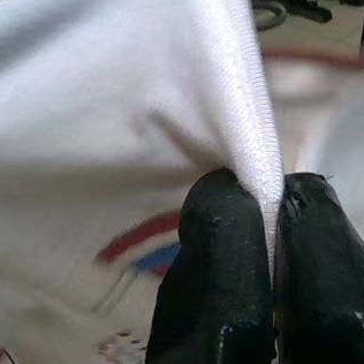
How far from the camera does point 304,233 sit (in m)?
0.07

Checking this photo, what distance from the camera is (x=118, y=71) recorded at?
9.8 cm

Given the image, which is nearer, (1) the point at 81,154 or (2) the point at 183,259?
(2) the point at 183,259

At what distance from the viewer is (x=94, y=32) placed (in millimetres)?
97

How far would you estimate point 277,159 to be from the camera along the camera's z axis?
8.1cm

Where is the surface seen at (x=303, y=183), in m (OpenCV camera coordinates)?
(0.021, 0.000, 0.079)

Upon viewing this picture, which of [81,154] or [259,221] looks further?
[81,154]

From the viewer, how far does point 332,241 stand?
0.07 meters

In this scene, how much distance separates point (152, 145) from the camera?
0.336 feet

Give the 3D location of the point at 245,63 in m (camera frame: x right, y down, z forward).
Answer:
(0.011, -0.021, 0.083)

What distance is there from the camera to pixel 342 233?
6.9 centimetres

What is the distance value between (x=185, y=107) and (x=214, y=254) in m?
0.04

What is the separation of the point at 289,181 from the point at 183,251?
2.3 cm

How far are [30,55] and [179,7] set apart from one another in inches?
1.29

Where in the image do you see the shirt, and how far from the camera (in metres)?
(230, 29), 0.084 metres

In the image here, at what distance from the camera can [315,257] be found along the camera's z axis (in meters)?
0.07

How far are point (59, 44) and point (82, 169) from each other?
0.03 metres
